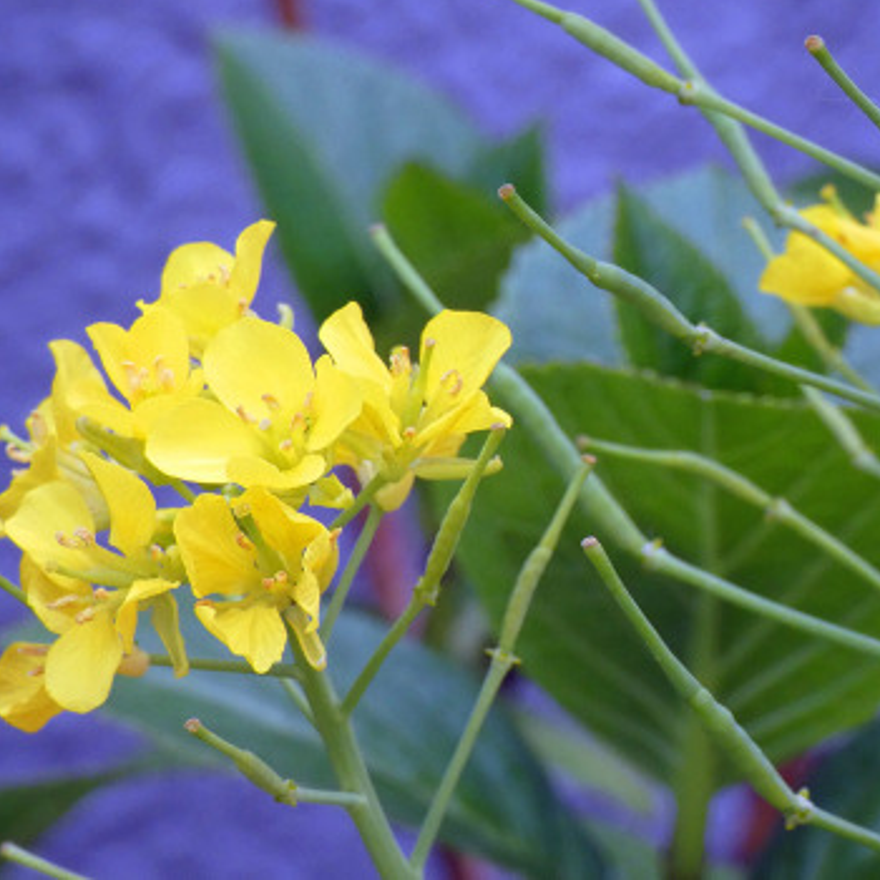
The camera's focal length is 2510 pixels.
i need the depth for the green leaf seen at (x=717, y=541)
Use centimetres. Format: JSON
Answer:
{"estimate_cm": 22.7}
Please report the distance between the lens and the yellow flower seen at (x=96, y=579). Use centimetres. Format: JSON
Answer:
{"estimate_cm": 16.5}
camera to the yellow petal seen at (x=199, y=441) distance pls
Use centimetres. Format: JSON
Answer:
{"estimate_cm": 16.0}
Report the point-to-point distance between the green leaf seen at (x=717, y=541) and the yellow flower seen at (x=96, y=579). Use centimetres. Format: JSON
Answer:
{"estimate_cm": 7.6}
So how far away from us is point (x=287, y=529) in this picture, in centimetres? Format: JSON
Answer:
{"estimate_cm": 15.5}
